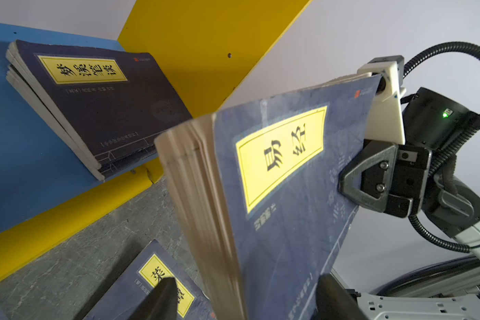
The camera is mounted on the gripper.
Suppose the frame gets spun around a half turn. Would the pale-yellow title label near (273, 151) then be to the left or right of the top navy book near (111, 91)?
left

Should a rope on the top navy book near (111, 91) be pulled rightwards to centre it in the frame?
yes

